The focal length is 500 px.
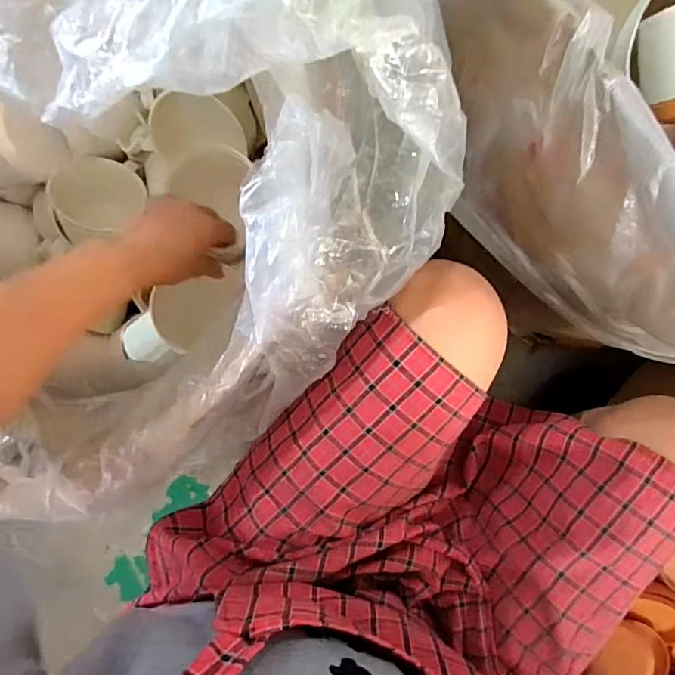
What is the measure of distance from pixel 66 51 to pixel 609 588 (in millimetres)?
532

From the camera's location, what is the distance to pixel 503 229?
1.651 feet

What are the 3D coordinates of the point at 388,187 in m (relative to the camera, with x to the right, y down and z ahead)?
(0.035, -0.095, 0.333)

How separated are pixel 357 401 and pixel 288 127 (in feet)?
0.621

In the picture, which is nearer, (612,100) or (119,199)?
(612,100)

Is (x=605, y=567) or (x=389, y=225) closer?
(x=389, y=225)

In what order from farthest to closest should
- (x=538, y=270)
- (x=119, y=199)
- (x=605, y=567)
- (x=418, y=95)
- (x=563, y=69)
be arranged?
(x=119, y=199), (x=538, y=270), (x=605, y=567), (x=563, y=69), (x=418, y=95)

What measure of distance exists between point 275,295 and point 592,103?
9.03 inches

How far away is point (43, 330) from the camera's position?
364 mm

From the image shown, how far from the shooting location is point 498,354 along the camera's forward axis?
0.399 m

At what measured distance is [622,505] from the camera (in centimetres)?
36.2

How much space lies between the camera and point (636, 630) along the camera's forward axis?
65.3cm

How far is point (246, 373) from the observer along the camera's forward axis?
35.8 cm

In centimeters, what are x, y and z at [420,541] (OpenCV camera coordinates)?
(7.4, 18.2, 41.9)

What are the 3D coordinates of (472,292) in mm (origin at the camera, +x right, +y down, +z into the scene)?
(106, -33, 384)

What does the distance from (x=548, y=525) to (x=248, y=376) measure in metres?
0.279

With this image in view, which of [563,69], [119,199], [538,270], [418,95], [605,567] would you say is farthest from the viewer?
[119,199]

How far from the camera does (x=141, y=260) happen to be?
1.466 feet

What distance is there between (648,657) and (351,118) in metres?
0.817

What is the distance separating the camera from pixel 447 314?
0.375 metres

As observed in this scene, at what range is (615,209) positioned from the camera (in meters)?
0.335

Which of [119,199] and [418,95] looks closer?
[418,95]

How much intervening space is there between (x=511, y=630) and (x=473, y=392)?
0.217 meters
